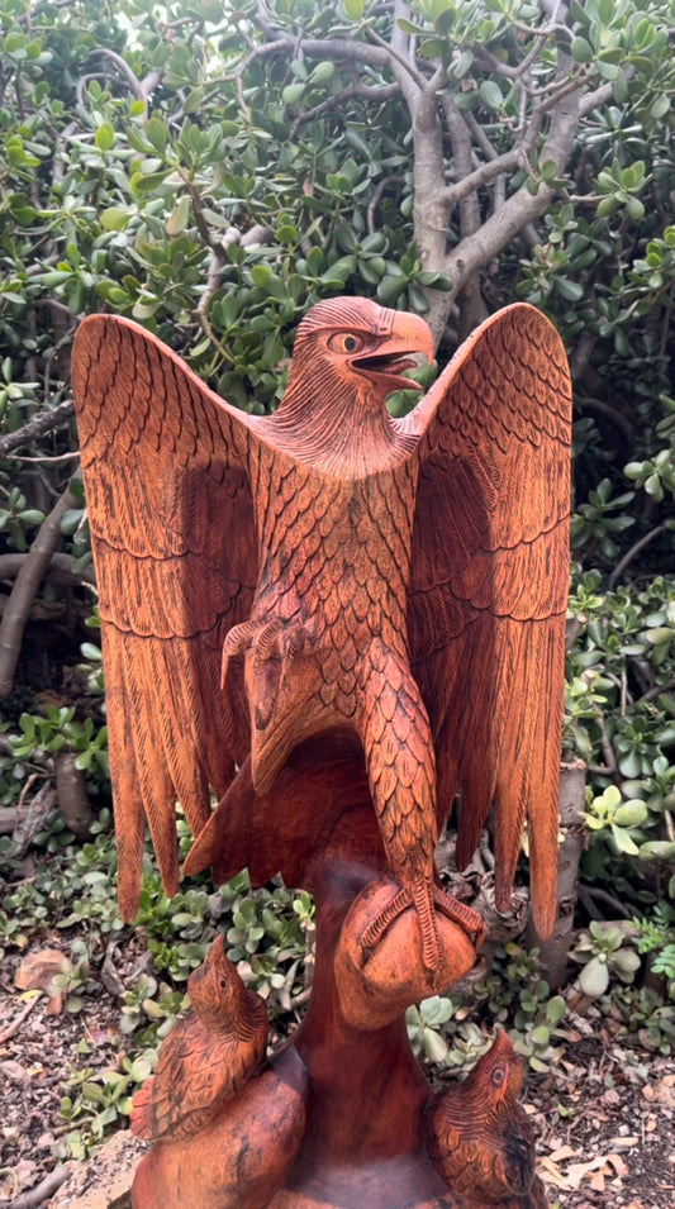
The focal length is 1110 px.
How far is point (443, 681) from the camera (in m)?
1.104
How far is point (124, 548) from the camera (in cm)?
103.3
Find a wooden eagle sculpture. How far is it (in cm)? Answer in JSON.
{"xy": [336, 586], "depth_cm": 95.2}
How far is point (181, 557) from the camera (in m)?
1.025
